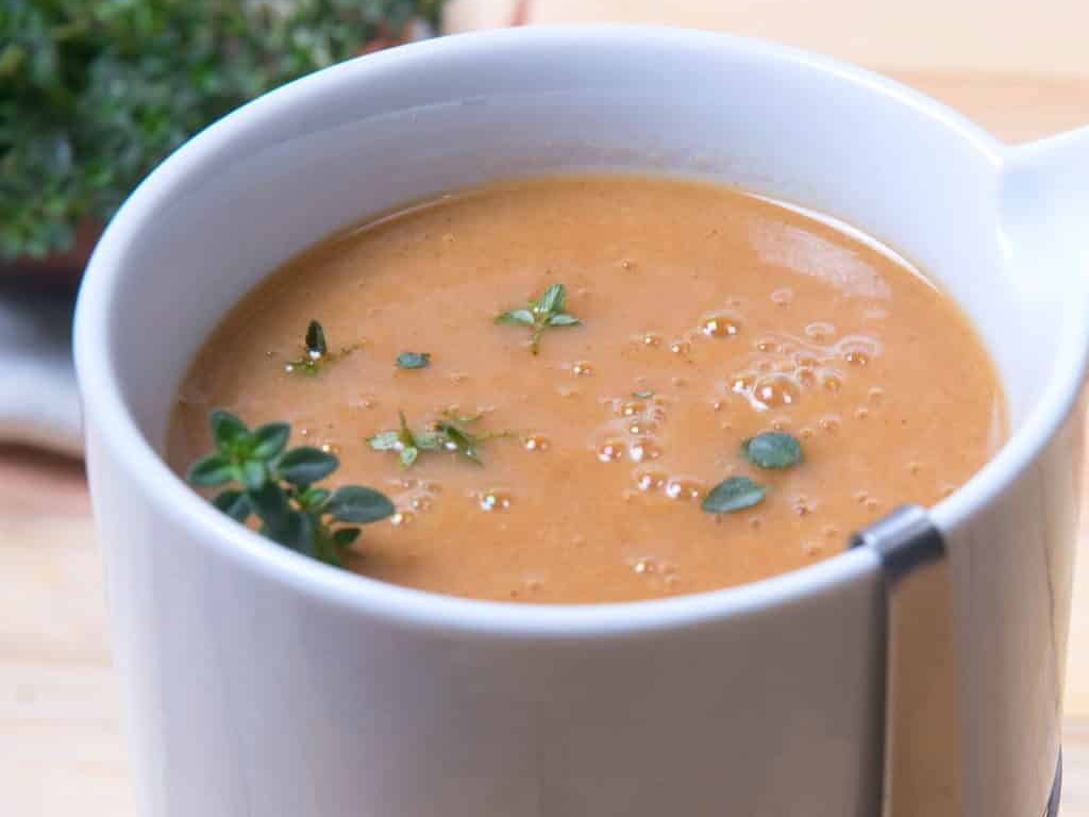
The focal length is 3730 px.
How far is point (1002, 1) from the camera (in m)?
0.769
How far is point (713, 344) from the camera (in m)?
0.500
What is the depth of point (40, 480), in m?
0.678
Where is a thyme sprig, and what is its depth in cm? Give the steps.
Pixel: (284, 488)
Opposite edges: (213, 446), (358, 530)
Size in the image = sqrt((358 - 213)**2 + (530 - 446)**2) = 168 px
Physical size ~ 2.0 cm
Distance from the camera = focal length * physical size / size in the image = 3730 * 2.0 / 168 = 44.4 cm
